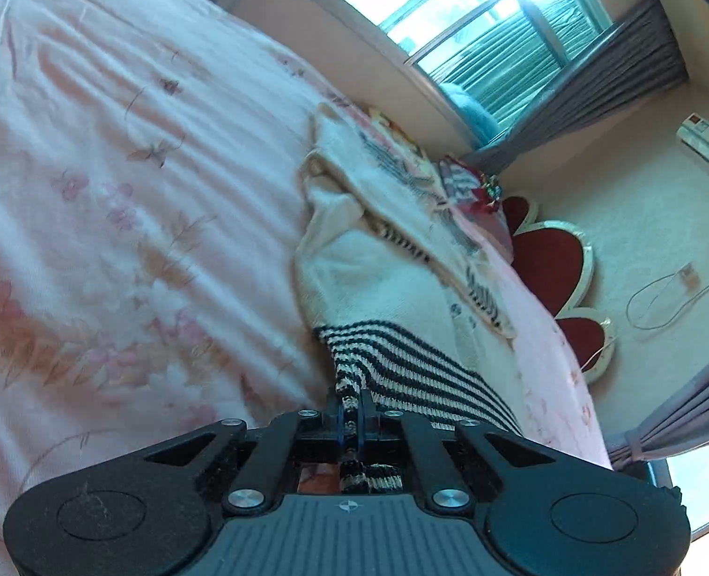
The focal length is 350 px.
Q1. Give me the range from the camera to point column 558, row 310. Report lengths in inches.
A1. 65.2

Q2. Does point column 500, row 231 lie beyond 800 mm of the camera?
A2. yes

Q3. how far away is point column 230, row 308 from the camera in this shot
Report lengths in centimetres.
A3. 17.7

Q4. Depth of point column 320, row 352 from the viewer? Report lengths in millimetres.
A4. 202

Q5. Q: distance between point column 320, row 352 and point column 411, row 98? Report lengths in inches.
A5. 83.0

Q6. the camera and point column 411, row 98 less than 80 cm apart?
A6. no

